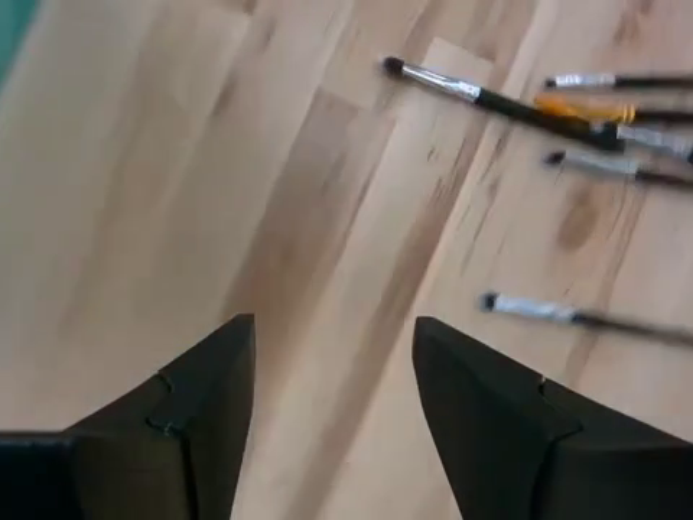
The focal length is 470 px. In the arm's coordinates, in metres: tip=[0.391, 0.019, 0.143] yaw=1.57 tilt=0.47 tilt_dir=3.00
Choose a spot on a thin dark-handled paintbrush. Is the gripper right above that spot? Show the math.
Thin dark-handled paintbrush: at (614, 166)
Where the gripper would land: (295, 332)
Offset right in the picture ≈ 0.172 m
Offset up in the picture ≈ 0.087 m
Picture right, in the arm's axes = (cos(yaw), sin(yaw)) = (cos(1.57), sin(1.57)) = (0.001, 1.000)
Picture up, in the arm's axes = (-sin(yaw), cos(yaw)) = (-1.000, 0.001)
Move = offset right × picture right + offset up × picture up = 0.172 × (0.001, 1.000) + 0.087 × (-1.000, 0.001) = (-0.087, 0.172) m
Goal = tip + move = (0.391, 0.019) + (-0.087, 0.172) = (0.304, 0.191) m
Length of the move = √((-0.087)² + 0.172²) = 0.193 m
Lined up (within 0.02 m)? 0.193 ≥ 0.02, so no
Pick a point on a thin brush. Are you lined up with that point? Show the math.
Thin brush: at (569, 127)
Where the gripper would land: (295, 332)
Offset right in the picture ≈ 0.146 m
Offset up in the picture ≈ 0.107 m
Picture right, in the arm's axes = (cos(yaw), sin(yaw)) = (cos(1.57), sin(1.57)) = (0.001, 1.000)
Picture up, in the arm's axes = (-sin(yaw), cos(yaw)) = (-1.000, 0.001)
Move = offset right × picture right + offset up × picture up = 0.146 × (0.001, 1.000) + 0.107 × (-1.000, 0.001) = (-0.107, 0.146) m
Goal = tip + move = (0.391, 0.019) + (-0.107, 0.146) = (0.284, 0.165) m
Length of the move = √((-0.107)² + 0.146²) = 0.181 m
Lined up (within 0.02 m)? 0.181 ≥ 0.02, so no
